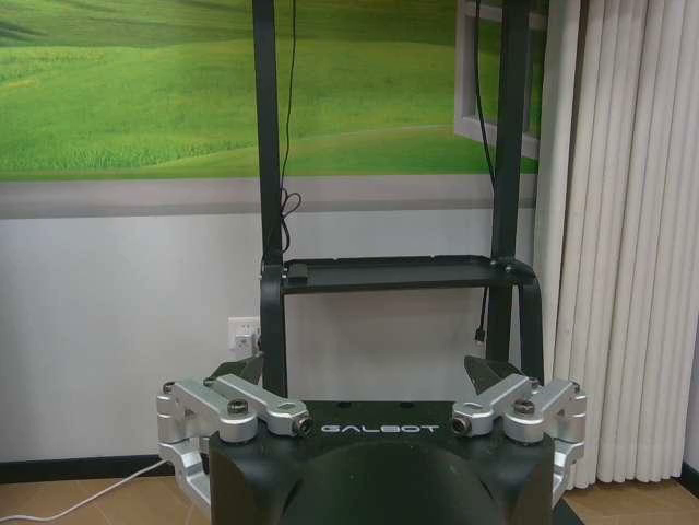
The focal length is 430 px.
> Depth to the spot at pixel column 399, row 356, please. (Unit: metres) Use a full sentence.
Seen from the camera, the spot at pixel column 399, row 356 lies at a depth of 1.116 metres.
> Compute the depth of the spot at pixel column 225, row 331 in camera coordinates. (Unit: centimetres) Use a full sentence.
From the lens, the spot at pixel column 225, row 331 is about 107.4 centimetres away.
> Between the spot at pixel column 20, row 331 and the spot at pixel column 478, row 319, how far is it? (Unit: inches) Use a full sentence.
Going straight from the spot at pixel column 478, row 319 to the spot at pixel column 20, row 331 covers 45.2 inches.
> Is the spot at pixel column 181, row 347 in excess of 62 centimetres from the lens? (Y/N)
Y
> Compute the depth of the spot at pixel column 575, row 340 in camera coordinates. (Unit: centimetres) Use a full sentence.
The z-distance from the camera to the spot at pixel column 575, row 340 is 97.5 centimetres.
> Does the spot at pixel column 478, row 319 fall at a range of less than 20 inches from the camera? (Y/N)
N
